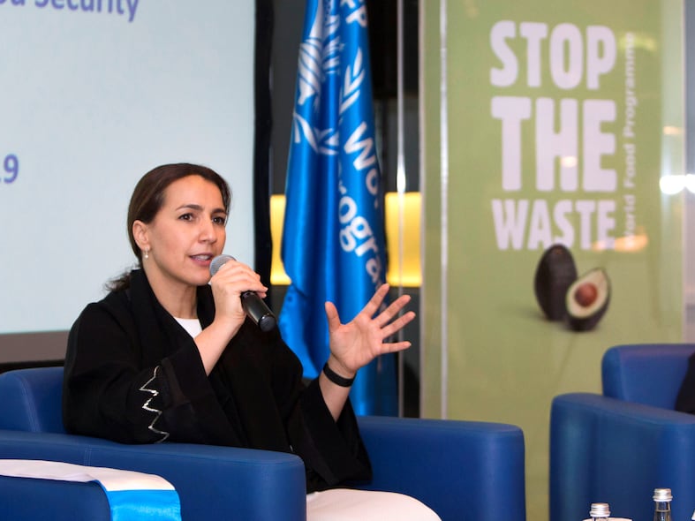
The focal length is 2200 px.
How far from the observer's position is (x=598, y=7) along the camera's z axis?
28.1 feet

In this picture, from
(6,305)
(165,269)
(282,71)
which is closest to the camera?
(165,269)

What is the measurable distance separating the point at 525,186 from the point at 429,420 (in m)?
3.32

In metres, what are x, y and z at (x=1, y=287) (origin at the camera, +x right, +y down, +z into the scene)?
(-1.07, 0.08, 6.81)

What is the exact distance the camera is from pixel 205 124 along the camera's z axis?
769 cm

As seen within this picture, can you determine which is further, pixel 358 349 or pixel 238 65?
pixel 238 65

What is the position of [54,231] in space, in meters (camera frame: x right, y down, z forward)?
(-0.93, -0.09, 6.98)

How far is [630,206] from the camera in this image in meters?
8.64

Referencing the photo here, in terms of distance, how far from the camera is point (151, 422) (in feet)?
13.9

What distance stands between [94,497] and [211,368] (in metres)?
1.31

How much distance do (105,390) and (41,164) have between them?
270cm

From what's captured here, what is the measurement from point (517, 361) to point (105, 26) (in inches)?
88.9

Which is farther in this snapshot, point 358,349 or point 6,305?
point 6,305

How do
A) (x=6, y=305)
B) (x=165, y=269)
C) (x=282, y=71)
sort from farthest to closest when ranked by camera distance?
(x=282, y=71) > (x=6, y=305) > (x=165, y=269)

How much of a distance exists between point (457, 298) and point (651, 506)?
2863mm

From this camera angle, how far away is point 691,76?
28.7 feet

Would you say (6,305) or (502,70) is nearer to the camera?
(6,305)

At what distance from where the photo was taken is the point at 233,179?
7.86 m

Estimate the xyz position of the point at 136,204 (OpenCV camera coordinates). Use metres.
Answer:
(-0.47, -0.13, 4.92)

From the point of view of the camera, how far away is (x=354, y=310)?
781 centimetres

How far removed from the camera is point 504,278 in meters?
8.48

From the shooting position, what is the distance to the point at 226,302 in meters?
4.43

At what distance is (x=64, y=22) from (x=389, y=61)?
1677 millimetres
